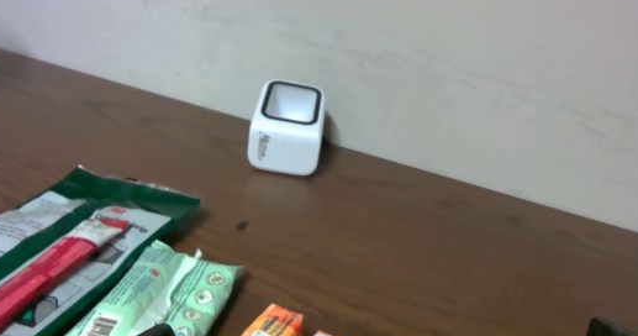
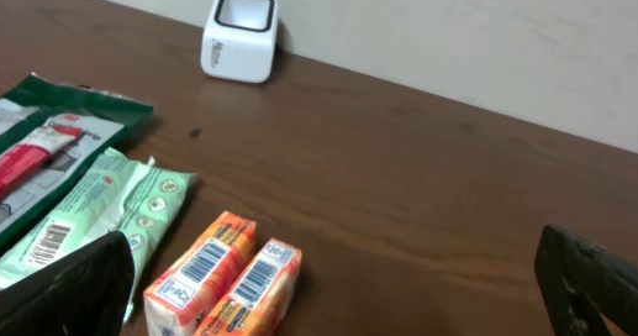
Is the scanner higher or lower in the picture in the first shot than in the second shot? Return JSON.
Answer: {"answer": "lower"}
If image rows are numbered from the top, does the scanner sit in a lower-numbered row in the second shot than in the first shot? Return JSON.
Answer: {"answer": "yes"}
